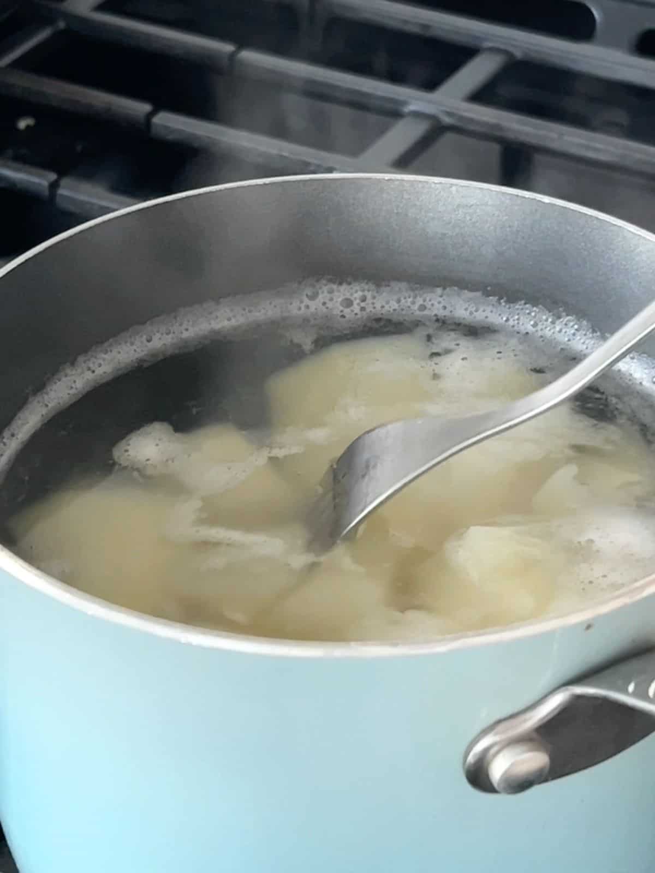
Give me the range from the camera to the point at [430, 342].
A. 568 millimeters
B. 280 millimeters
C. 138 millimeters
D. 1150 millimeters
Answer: A
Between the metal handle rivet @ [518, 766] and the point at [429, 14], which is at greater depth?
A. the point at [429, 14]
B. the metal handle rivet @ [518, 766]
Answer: A
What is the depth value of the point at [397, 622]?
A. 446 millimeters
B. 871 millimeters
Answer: A
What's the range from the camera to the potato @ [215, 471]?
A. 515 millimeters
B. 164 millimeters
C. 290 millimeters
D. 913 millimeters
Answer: A
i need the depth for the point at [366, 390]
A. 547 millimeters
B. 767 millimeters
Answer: A
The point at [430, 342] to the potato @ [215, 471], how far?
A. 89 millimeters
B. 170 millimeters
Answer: A
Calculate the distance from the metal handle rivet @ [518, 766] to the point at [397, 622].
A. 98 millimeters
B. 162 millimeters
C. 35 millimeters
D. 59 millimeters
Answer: D
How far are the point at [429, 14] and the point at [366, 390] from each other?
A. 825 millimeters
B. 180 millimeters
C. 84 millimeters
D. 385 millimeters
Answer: B
